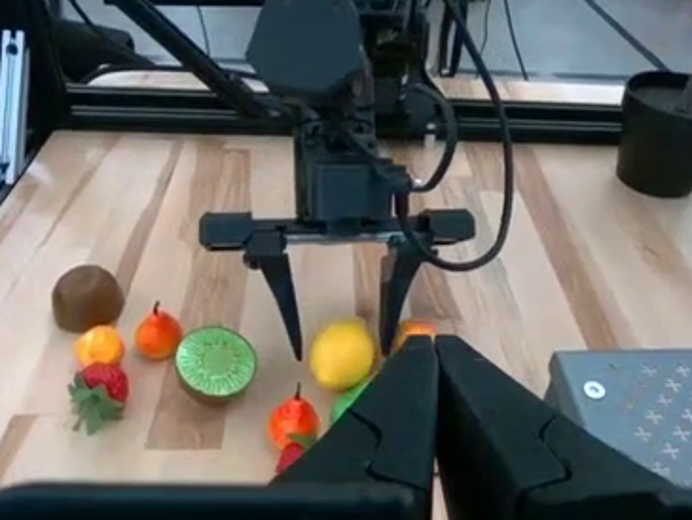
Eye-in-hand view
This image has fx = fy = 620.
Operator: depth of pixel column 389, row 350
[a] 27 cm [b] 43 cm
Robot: b
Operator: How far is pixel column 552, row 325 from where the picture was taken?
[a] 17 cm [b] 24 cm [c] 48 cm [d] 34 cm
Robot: c
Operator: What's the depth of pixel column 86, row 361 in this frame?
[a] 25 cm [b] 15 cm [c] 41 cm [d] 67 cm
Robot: c
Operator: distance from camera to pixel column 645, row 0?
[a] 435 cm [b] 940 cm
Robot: a
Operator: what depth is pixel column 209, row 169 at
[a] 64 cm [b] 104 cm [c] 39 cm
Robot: a
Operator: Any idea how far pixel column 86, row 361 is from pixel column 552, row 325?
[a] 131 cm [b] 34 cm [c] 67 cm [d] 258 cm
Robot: b
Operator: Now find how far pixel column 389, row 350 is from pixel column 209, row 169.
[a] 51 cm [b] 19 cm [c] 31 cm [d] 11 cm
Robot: c
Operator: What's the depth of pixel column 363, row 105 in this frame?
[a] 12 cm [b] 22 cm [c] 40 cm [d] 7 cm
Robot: c
